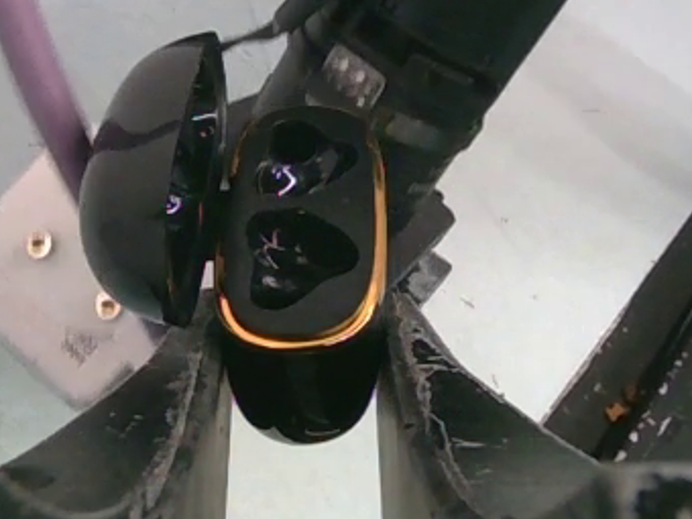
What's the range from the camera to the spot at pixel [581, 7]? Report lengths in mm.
578 millimetres
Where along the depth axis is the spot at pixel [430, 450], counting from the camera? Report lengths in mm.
84 millimetres
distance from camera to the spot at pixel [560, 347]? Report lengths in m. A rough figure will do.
0.41 metres
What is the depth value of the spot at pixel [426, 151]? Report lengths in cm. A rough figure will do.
23 centimetres
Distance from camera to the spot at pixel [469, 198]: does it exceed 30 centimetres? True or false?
true
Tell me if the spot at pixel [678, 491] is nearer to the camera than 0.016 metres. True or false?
false
